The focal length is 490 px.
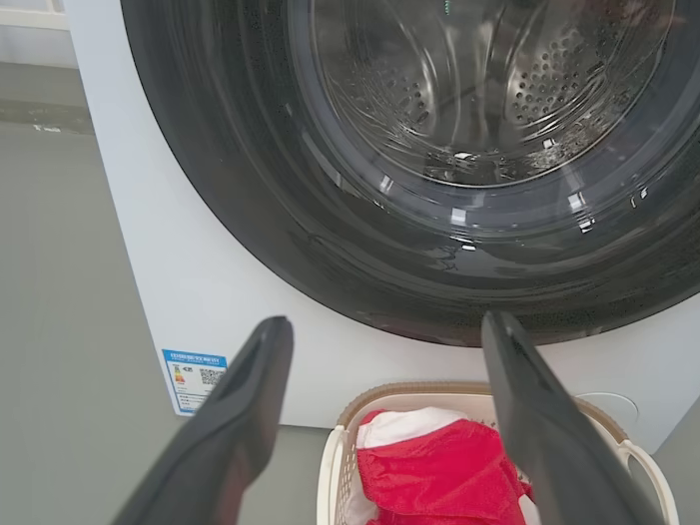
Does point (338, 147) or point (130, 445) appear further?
point (130, 445)

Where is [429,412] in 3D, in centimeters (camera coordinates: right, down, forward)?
(7.4, 13.9, 45.4)

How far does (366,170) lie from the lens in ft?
1.288

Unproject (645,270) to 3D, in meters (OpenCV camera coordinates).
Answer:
(0.231, 0.007, 0.361)

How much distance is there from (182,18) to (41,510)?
0.519 m

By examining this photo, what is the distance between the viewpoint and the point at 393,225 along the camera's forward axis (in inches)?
15.53

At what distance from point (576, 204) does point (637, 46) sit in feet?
0.410

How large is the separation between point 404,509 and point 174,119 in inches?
14.37

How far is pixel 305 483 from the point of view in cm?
57.0

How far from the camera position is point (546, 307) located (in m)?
0.394

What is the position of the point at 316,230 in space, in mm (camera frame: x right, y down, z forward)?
(-26, -25, 383)

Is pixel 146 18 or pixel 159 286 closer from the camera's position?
pixel 146 18

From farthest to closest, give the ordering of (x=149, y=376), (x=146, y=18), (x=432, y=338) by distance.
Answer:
1. (x=149, y=376)
2. (x=432, y=338)
3. (x=146, y=18)

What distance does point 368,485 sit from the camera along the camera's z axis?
450 millimetres

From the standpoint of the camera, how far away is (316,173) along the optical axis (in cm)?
36.8

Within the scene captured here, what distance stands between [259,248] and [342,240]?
66mm

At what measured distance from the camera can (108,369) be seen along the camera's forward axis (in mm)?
683

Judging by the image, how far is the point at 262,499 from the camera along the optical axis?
552 millimetres

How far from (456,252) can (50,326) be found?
2.046 ft

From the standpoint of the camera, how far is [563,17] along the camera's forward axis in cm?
32.1

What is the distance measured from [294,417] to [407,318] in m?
0.251

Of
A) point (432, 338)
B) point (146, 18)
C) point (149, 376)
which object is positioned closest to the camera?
point (146, 18)
